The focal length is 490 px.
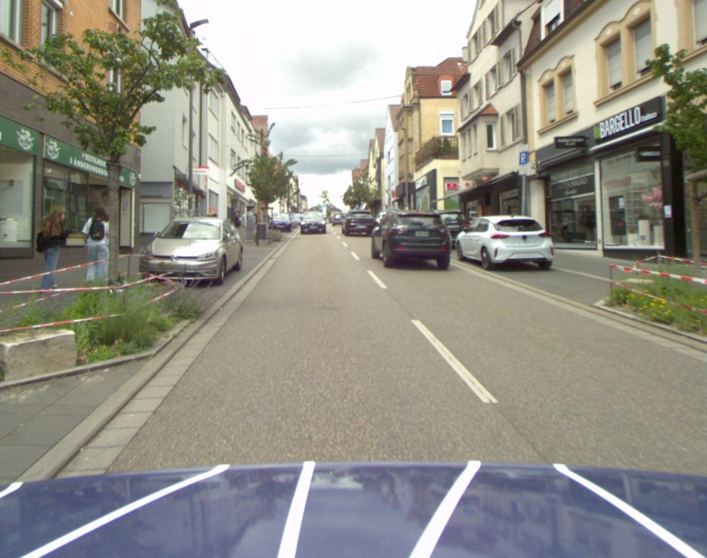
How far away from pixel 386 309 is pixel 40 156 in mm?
8628

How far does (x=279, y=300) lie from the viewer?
9529 millimetres

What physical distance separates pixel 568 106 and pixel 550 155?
76.4 inches

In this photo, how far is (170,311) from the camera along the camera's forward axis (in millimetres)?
7213

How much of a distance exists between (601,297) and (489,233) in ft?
12.5

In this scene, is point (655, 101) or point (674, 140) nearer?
point (674, 140)

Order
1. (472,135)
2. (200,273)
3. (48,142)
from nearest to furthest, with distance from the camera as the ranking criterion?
(200,273), (48,142), (472,135)

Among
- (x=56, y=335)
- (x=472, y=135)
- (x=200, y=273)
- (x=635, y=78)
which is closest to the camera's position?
(x=56, y=335)

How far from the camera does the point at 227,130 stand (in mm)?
32723

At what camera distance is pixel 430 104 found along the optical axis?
143 ft

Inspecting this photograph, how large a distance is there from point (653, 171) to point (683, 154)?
10.3m

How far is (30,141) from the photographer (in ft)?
32.7

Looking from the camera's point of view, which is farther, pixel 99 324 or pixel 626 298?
pixel 626 298

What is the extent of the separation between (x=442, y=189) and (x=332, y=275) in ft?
86.2

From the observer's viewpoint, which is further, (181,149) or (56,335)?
(181,149)

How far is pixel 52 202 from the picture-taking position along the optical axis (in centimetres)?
1260

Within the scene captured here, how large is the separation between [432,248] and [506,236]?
7.09ft

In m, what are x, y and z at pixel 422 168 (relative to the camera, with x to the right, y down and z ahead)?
(5.73, -9.42, 41.15)

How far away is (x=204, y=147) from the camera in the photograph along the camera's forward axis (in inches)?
1119

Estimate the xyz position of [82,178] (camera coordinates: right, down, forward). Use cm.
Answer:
(-755, -278, 1272)

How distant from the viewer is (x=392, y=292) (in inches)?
401

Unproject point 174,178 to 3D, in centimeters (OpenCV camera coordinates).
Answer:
(-788, -440, 2039)

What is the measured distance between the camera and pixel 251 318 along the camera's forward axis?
314 inches
